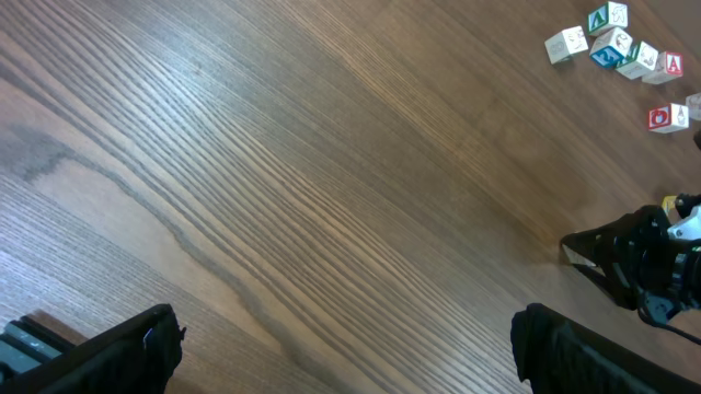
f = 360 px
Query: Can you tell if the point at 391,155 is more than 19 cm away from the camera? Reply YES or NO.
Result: YES
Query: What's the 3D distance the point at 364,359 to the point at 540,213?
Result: 26.7 cm
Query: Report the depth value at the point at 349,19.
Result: 38.3 cm
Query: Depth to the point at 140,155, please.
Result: 31.7 cm
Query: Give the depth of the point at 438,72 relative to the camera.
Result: 40.6 cm
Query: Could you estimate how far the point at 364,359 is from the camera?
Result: 35.4 cm
